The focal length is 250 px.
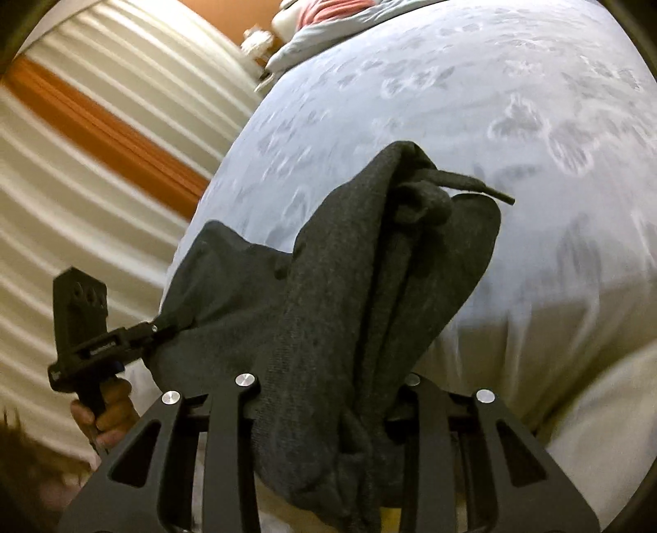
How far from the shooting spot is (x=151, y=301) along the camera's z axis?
105.6cm

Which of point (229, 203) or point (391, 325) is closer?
point (391, 325)

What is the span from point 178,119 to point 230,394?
66.84 inches

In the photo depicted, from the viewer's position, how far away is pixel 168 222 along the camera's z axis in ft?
3.853

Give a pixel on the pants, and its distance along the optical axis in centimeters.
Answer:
(328, 287), 7.6 centimeters

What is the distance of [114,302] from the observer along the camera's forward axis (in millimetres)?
893

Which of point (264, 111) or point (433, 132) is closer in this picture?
point (433, 132)

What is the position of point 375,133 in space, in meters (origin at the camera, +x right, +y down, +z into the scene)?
(0.060, -0.169, 0.277)

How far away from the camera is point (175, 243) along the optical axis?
1.197m

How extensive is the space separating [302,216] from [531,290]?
25.0cm

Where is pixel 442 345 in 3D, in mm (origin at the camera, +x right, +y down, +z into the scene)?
(72, 47, 141)

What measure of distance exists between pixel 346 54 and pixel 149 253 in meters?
1.262

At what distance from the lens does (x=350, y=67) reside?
0.490 metres

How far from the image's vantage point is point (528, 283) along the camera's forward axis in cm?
11.9

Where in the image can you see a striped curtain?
(102, 143)

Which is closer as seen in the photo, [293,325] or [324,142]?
[293,325]

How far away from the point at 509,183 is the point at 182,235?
1450mm

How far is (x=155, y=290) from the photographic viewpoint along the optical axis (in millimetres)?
1080

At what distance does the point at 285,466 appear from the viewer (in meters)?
0.051

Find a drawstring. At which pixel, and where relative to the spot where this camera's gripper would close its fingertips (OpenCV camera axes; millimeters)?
[472,184], offset (75, -82, -17)
